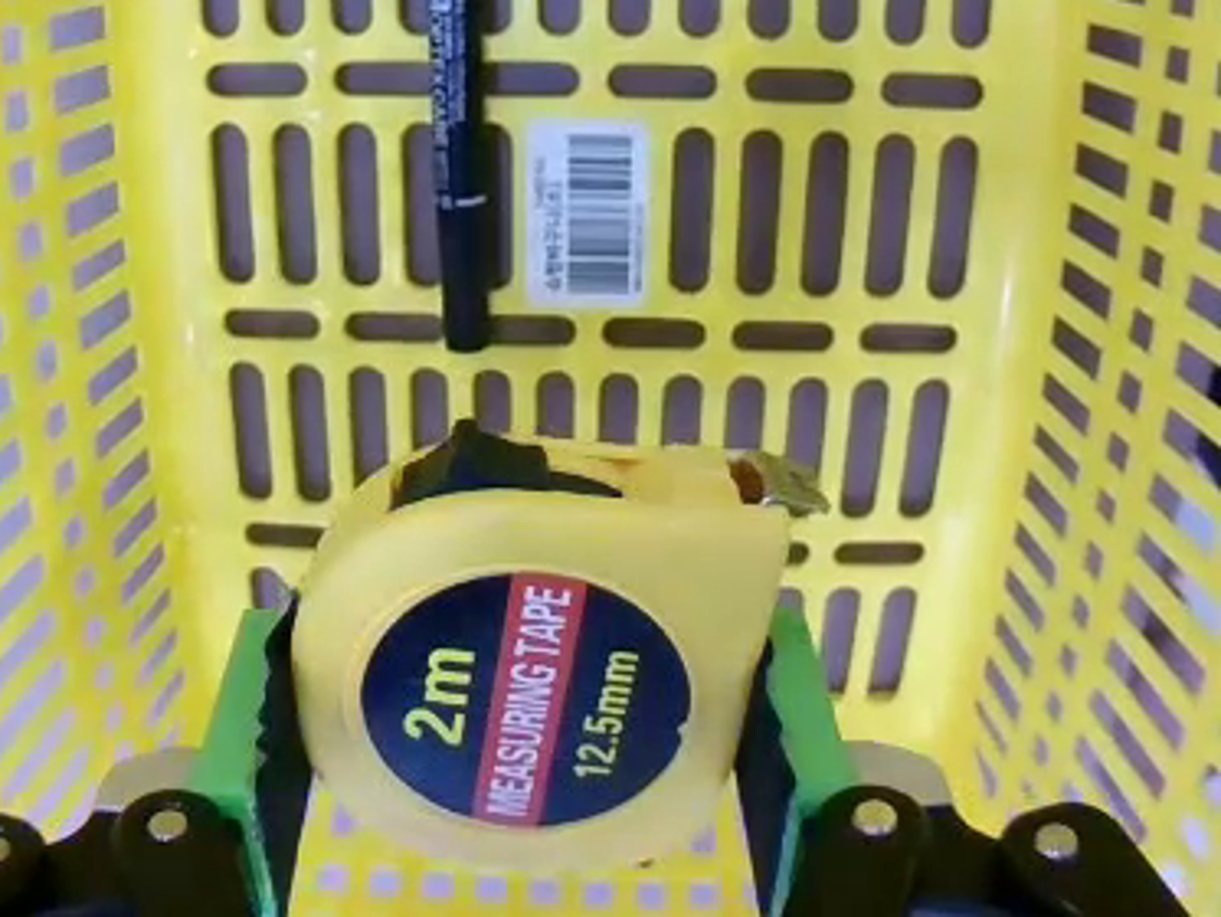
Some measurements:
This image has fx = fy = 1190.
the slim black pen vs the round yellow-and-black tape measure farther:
slim black pen
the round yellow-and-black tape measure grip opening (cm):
5
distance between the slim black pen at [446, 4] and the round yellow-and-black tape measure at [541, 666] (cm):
13
